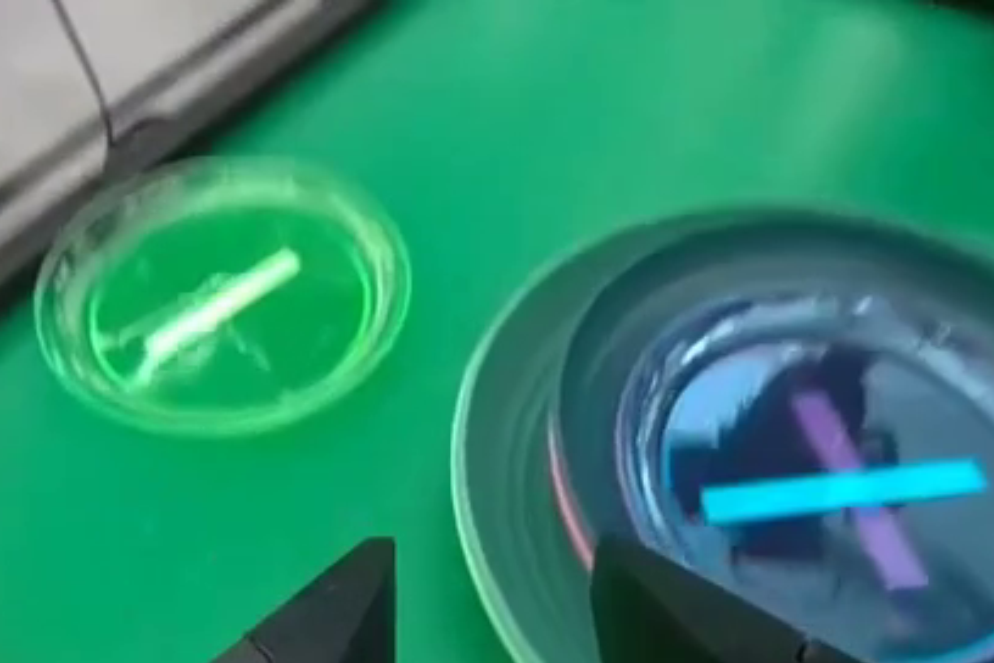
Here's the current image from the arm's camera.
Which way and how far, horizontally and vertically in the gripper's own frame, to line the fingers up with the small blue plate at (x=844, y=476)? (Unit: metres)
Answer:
right by 0.134 m, down by 0.045 m
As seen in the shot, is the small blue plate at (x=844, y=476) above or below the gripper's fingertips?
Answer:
above
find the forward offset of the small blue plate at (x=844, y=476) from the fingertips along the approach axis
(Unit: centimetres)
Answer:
15.1 cm
